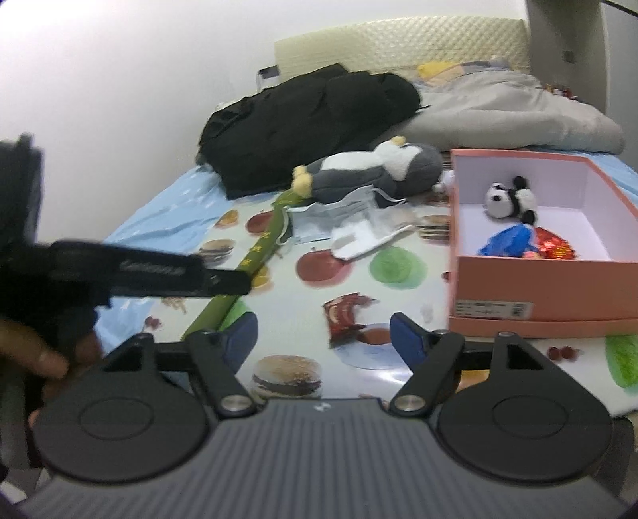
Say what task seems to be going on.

Putting small items into a box

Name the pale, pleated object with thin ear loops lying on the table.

A face mask

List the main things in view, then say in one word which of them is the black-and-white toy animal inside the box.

Panda

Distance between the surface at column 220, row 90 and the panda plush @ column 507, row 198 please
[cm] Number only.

221.8

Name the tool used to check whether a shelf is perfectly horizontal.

A spirit level

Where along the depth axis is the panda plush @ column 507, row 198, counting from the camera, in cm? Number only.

46.0

